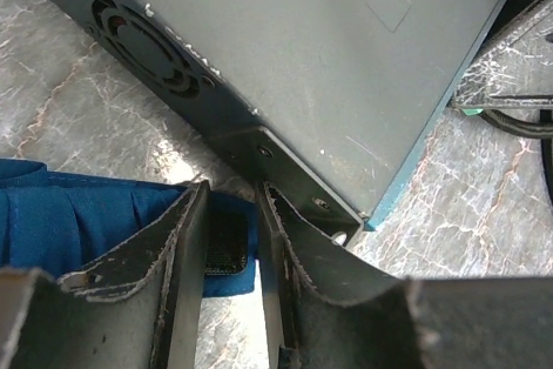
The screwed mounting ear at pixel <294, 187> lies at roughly 5 inches from the camera.
